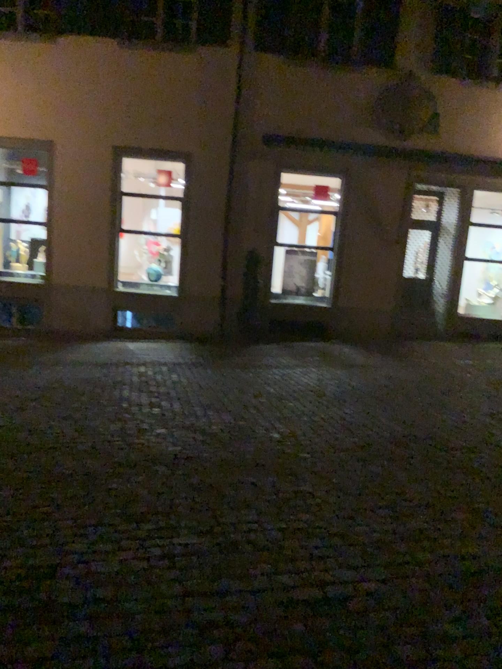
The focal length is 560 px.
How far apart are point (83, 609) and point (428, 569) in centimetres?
177

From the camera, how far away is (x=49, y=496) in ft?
12.6

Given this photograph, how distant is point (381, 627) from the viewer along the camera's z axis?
250 cm

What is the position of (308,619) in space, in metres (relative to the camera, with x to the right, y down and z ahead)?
(0.27, 1.33, 2.56)

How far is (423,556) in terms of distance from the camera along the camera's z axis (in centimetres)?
314

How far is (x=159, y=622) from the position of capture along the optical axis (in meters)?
2.49

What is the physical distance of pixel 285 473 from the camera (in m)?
4.47

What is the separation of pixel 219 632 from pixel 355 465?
245cm

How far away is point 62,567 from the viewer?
2928 mm

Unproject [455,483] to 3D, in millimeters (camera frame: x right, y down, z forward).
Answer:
(1576, 1203, 4309)

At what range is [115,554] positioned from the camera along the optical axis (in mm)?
3082

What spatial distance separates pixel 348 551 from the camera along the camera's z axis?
319cm

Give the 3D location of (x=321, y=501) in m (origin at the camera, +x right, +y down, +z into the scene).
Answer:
(0.50, 1.21, 3.89)

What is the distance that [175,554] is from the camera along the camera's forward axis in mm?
3109
